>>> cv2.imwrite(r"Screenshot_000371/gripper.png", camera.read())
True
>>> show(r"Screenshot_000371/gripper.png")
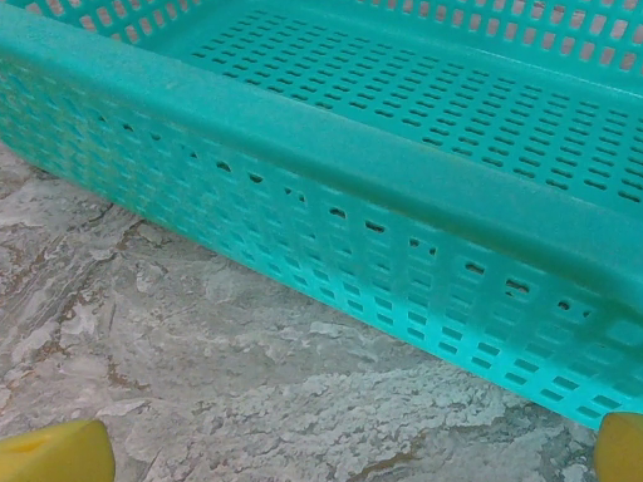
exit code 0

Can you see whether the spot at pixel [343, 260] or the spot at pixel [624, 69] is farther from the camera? spot at pixel [624, 69]
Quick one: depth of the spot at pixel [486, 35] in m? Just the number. 0.278
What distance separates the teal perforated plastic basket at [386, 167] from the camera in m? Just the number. 0.076
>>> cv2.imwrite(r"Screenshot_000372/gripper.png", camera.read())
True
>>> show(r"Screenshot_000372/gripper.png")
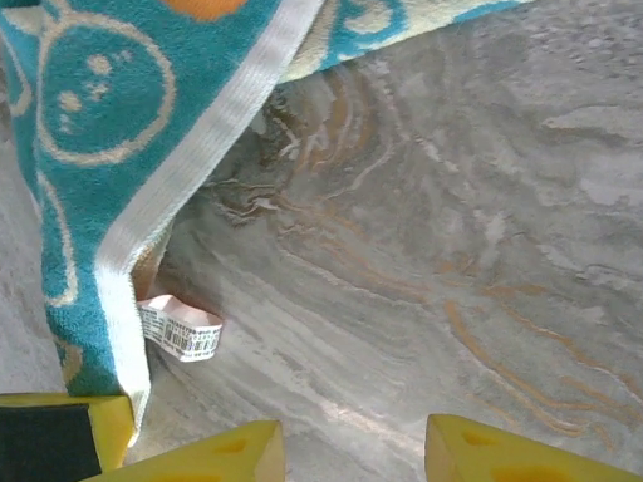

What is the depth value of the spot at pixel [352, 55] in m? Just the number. 0.167
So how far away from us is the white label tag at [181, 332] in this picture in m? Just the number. 0.198
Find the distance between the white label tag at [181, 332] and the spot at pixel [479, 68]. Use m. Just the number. 0.146
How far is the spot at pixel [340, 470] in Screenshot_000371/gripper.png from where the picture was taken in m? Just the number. 0.144
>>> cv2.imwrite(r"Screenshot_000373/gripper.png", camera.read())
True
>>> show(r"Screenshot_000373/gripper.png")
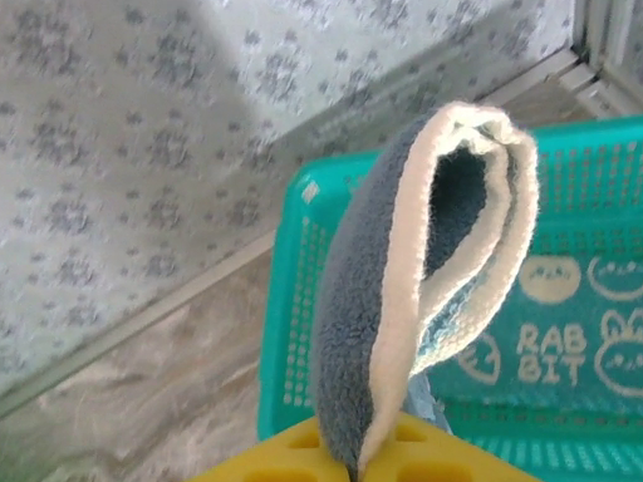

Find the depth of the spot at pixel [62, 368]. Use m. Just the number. 0.619
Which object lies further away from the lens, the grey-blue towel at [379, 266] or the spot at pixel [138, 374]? spot at pixel [138, 374]
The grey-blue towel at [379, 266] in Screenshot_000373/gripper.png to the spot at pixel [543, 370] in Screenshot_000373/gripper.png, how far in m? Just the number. 0.371
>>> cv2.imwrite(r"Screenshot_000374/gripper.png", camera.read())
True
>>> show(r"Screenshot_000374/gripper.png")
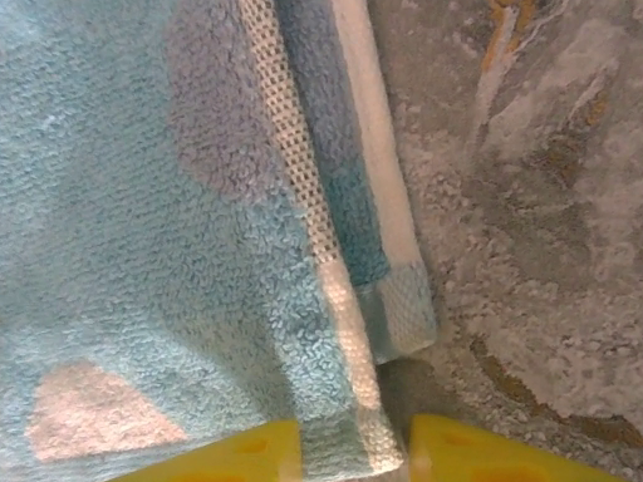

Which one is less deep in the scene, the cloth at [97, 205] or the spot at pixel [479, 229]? spot at pixel [479, 229]
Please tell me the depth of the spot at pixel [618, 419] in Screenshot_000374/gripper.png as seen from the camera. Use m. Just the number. 0.080
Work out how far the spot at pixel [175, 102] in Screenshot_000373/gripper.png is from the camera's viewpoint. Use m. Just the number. 0.412
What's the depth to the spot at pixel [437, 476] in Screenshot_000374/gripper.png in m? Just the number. 0.067
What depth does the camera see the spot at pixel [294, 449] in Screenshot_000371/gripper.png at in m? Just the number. 0.148
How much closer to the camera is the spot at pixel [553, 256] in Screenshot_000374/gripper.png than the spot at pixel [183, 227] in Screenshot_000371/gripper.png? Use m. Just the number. 0.102
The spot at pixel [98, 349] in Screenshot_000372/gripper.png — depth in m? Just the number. 0.191
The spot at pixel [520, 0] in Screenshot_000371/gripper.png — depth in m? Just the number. 0.267
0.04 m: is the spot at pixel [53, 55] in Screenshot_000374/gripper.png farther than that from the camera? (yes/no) Yes
